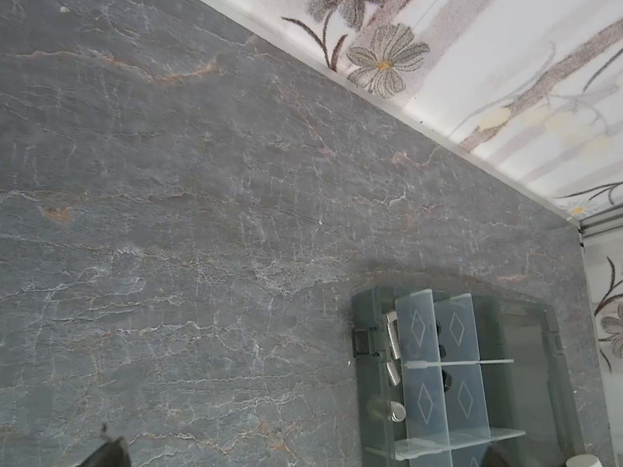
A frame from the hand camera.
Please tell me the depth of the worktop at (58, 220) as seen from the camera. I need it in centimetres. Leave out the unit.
26.5

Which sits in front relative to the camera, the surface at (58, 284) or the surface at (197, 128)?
surface at (58, 284)

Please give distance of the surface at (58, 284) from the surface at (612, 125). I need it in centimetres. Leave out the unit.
74.5

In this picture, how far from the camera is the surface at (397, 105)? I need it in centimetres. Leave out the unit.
54.4

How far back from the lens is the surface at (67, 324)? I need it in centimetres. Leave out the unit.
24.7

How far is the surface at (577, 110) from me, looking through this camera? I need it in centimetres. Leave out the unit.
55.1

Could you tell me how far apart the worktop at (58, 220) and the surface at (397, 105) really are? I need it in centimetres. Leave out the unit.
45.7

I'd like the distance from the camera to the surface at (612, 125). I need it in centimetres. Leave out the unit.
57.0

